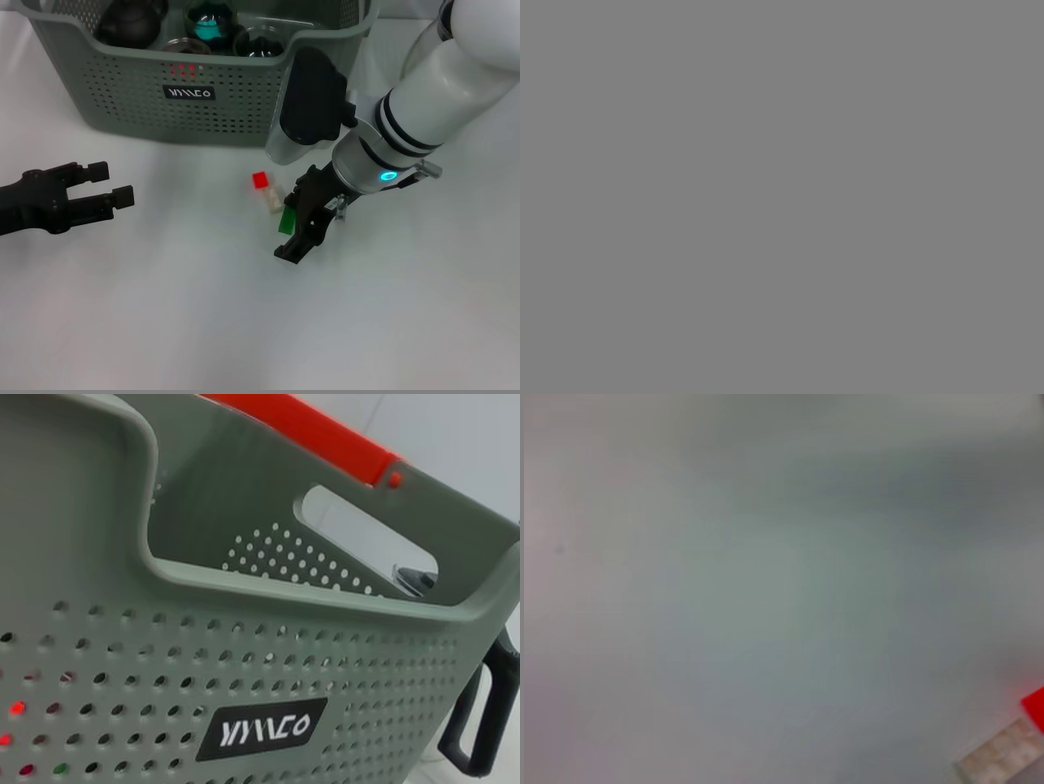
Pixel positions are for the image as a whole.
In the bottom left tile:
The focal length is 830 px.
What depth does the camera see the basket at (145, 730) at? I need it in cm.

25.1 cm

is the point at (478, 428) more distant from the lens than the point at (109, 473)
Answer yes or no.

yes

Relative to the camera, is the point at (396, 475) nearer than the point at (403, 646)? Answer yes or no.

no

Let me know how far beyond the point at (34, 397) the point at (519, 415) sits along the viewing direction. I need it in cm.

64.5 cm

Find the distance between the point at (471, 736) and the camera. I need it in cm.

63.7 cm

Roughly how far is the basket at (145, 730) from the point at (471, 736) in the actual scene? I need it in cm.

44.0 cm

